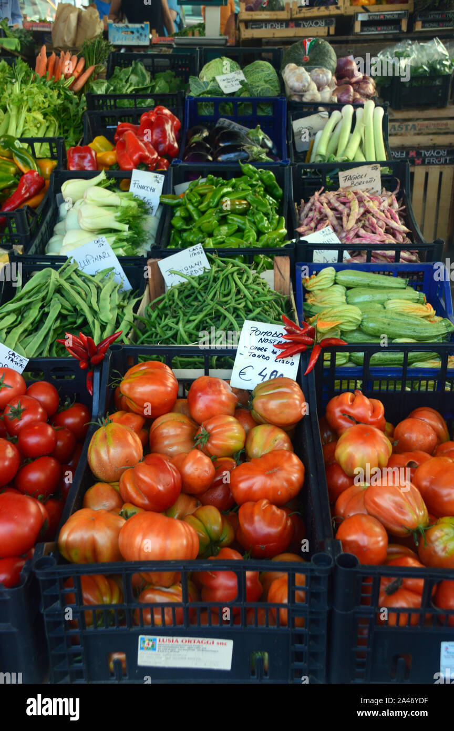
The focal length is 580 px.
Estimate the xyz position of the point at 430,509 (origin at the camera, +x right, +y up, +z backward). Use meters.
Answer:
(0.60, -0.43, -1.71)

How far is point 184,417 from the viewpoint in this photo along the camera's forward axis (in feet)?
6.52

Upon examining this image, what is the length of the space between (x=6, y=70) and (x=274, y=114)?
8.60ft

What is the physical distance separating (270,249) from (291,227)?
0.83 meters

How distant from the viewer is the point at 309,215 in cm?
380

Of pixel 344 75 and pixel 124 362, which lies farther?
pixel 344 75

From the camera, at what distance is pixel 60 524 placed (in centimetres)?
163

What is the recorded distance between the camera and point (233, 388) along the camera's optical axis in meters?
2.21

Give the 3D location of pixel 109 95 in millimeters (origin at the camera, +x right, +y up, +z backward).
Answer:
(-942, 2150, -4613)

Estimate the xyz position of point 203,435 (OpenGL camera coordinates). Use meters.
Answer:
(-0.08, -0.22, -1.85)

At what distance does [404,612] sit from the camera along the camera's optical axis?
54.1 inches

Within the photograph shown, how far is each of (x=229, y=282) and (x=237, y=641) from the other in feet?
5.59

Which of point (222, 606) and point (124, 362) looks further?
point (124, 362)

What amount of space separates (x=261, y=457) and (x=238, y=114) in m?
3.78

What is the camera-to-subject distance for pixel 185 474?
5.66 feet

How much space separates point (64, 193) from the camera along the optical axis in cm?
376

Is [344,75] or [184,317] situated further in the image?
[344,75]

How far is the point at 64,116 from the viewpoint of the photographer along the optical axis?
5086 mm

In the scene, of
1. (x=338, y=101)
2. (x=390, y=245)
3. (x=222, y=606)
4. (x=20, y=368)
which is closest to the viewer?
(x=222, y=606)

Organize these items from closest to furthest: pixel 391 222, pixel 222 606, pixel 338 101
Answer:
1. pixel 222 606
2. pixel 391 222
3. pixel 338 101

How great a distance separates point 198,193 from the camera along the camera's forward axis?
3686mm

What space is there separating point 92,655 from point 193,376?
1089 millimetres

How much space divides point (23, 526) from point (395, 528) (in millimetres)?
1003
